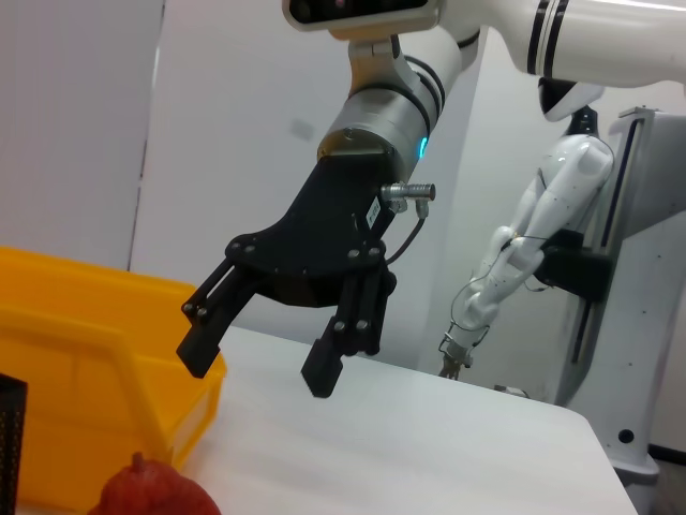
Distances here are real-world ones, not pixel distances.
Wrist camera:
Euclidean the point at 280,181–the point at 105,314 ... 39.2 cm
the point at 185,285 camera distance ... 49.4 cm
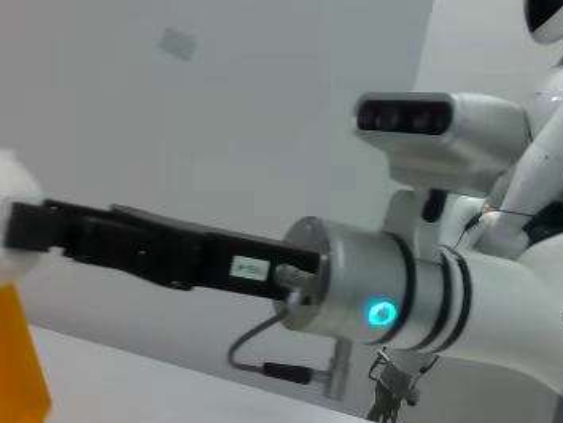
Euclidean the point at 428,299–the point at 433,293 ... 0.5 cm
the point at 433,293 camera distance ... 54.2 cm
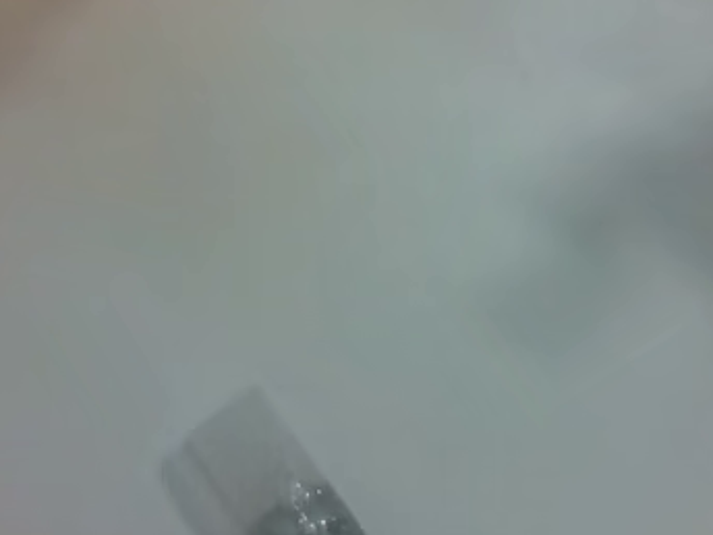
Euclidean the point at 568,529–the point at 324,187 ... 7.3 cm
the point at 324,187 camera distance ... 22.5 cm
